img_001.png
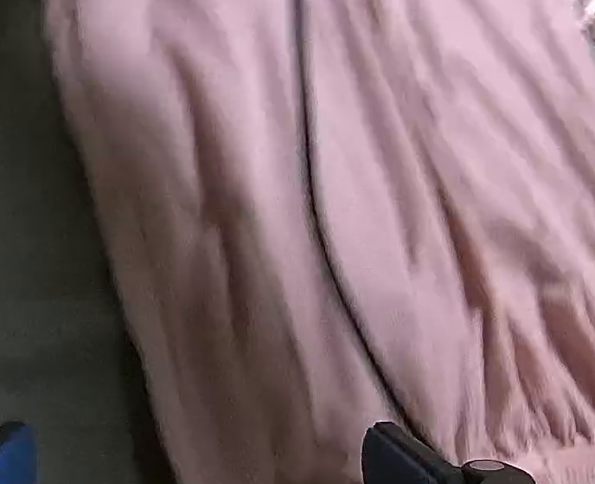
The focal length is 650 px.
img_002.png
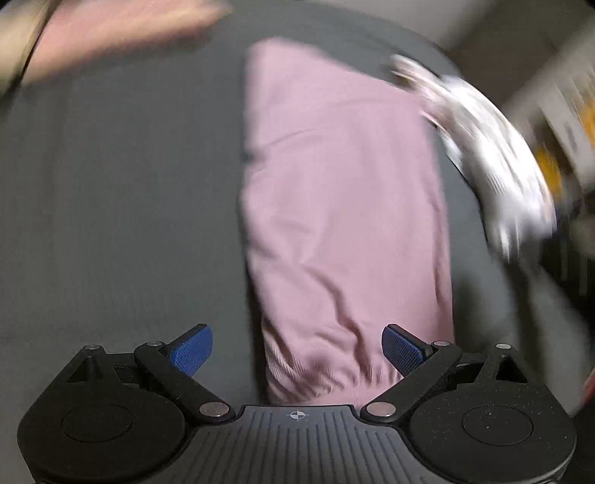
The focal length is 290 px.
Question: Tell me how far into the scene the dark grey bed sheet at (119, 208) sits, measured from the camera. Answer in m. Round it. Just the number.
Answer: 0.23

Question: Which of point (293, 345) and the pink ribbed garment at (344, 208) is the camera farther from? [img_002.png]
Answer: pink ribbed garment at (344, 208)

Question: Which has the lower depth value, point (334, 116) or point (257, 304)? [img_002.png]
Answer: point (257, 304)

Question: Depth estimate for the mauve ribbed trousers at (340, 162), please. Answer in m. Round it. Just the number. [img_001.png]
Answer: 0.28

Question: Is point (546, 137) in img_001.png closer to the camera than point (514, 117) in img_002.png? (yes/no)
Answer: yes

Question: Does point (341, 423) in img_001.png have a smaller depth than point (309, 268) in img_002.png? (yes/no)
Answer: yes

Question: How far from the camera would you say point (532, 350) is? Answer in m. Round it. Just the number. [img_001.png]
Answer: 0.25

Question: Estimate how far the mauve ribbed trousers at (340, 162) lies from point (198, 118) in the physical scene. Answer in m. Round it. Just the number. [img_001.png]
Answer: 0.06

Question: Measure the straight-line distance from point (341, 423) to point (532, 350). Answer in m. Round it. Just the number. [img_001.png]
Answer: 0.11

